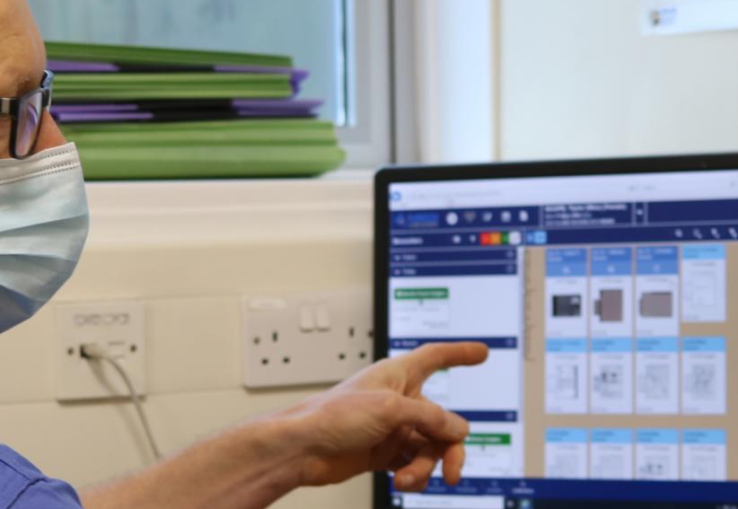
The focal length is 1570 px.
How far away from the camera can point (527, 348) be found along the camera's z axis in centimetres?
177

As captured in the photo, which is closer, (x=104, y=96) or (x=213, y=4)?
(x=104, y=96)

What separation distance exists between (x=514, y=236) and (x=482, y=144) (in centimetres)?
49

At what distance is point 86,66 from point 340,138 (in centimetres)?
58

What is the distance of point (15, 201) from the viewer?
120 cm

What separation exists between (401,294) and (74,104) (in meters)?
0.45

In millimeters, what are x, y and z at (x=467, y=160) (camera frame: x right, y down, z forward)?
(145, -138, 2298)

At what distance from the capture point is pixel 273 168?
2.01m

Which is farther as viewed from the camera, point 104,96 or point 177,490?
point 104,96

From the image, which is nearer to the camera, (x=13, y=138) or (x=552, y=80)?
(x=13, y=138)

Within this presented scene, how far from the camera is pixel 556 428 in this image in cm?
175

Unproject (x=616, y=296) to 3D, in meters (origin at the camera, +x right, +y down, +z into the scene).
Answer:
(0.27, 0.05, 1.73)

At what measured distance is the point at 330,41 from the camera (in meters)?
2.43

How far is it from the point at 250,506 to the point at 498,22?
92 cm

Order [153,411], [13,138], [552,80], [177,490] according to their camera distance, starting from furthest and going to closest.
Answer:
[552,80] > [153,411] > [177,490] > [13,138]

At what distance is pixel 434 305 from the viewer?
1821 millimetres

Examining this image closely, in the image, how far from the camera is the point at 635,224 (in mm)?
1724

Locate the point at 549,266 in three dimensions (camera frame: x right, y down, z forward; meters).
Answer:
(0.20, 0.01, 1.76)

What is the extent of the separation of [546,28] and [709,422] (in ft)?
2.23

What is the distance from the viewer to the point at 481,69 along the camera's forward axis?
2.23m

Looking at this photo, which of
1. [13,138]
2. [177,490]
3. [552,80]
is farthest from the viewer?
[552,80]

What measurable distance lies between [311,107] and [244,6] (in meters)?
0.38

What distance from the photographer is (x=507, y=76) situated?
221cm
